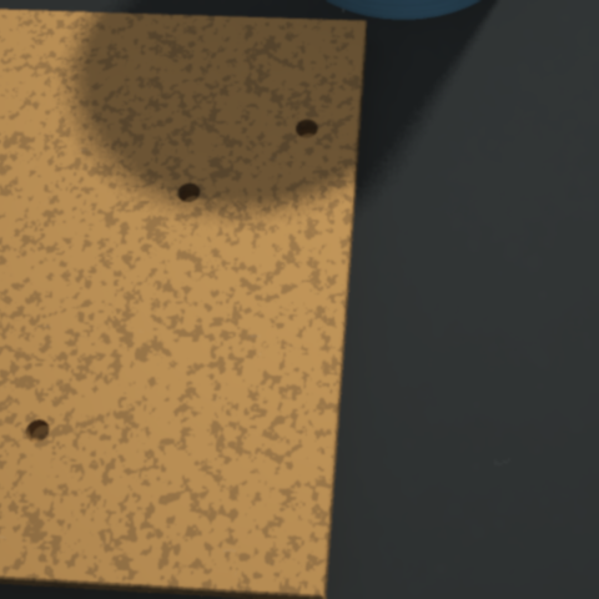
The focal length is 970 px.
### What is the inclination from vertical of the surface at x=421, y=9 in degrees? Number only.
3

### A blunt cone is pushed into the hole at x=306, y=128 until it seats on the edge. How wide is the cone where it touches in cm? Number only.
0.7

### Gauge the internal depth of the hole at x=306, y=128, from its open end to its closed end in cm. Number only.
0.7

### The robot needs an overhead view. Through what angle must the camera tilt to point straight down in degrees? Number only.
26

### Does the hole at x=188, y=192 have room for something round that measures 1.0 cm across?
no

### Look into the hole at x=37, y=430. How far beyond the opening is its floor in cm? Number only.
0.5

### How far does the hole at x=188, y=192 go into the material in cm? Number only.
0.7

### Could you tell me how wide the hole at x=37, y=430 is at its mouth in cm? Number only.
0.6

